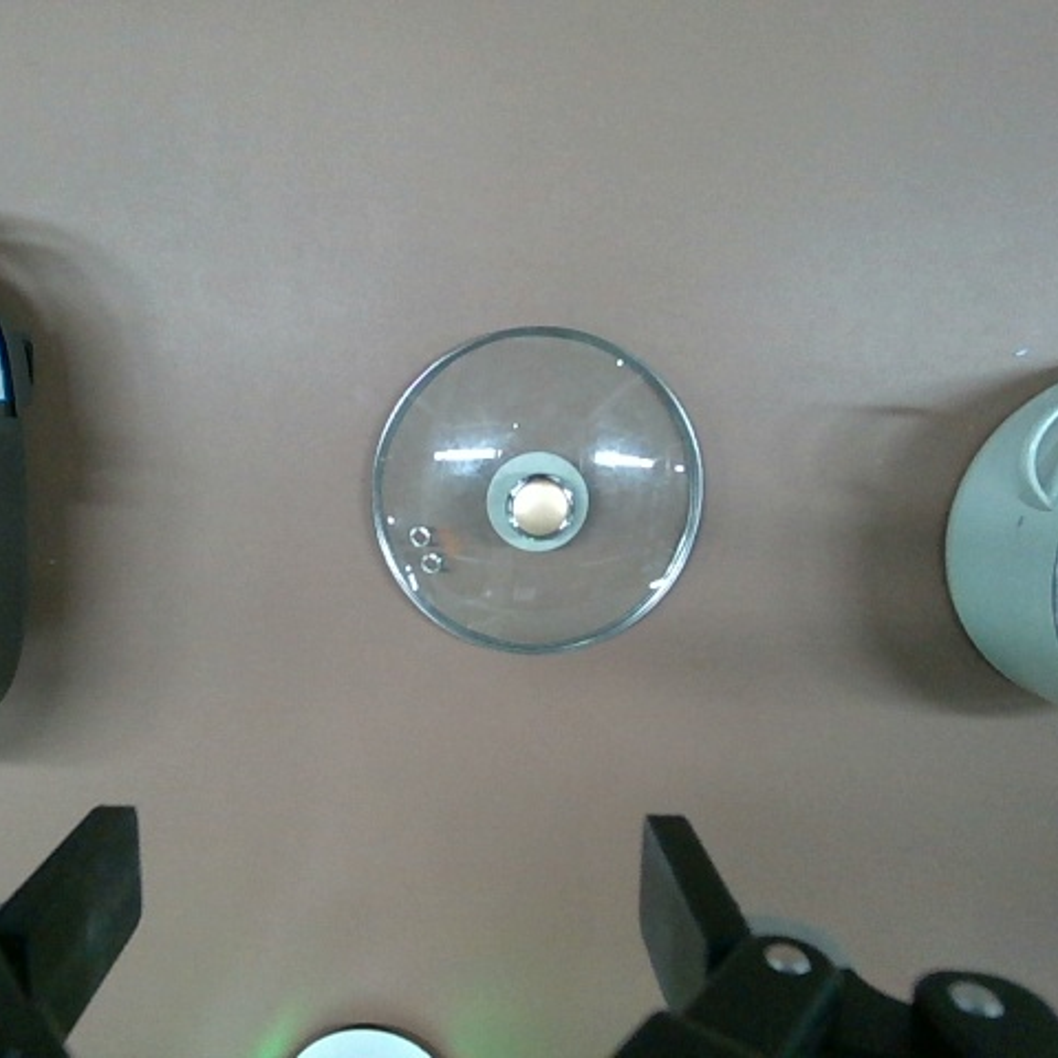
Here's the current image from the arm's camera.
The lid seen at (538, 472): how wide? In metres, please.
0.241 metres
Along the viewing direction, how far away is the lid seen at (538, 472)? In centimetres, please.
58.7 centimetres
